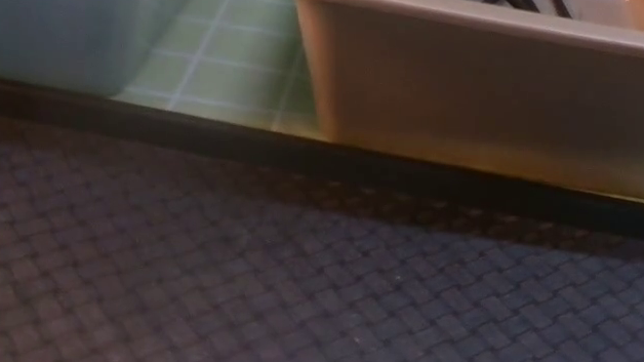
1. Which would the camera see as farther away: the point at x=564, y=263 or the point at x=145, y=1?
the point at x=145, y=1
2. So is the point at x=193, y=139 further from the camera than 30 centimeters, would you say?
yes
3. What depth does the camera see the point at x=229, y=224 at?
about 34.0 centimeters
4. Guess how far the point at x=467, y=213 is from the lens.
about 35.2 centimeters
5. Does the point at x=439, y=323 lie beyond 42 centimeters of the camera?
no
